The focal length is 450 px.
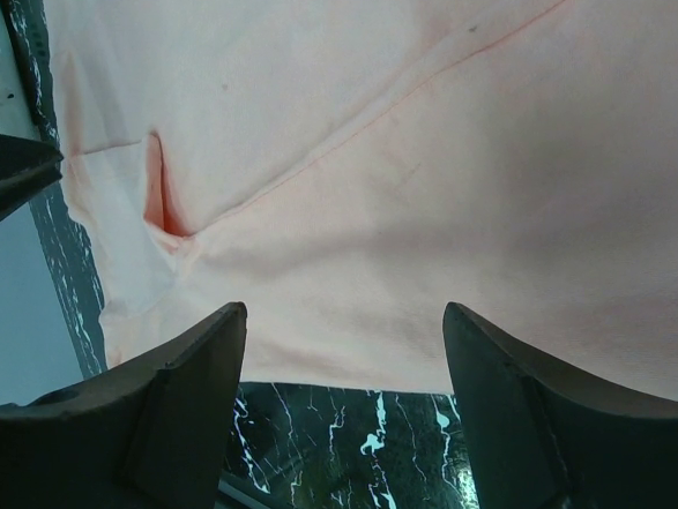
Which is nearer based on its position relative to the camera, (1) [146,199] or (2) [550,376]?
(2) [550,376]

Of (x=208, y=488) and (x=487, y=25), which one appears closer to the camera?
(x=208, y=488)

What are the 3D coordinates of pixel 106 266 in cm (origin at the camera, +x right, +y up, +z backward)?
(-25.0, -1.2, -49.0)

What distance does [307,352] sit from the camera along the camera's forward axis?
270 mm

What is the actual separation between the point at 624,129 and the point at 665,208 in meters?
0.03

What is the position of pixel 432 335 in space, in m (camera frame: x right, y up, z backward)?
(0.041, -0.036, -0.199)

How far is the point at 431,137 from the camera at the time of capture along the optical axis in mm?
174

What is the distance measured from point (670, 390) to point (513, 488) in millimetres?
86

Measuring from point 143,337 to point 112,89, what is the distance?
0.24 metres

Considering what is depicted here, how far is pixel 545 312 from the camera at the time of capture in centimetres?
16.1

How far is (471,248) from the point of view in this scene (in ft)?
0.58

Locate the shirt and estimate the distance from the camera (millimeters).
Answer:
(414, 159), 183 millimeters

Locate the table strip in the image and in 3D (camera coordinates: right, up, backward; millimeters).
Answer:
[356, 436], at (10, -106, -261)

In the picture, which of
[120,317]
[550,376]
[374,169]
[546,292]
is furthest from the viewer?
[120,317]

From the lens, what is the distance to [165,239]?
35.7cm

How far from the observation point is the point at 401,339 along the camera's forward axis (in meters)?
0.21

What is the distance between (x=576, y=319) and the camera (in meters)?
0.15

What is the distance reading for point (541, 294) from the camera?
161 mm

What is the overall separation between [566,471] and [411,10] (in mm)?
159
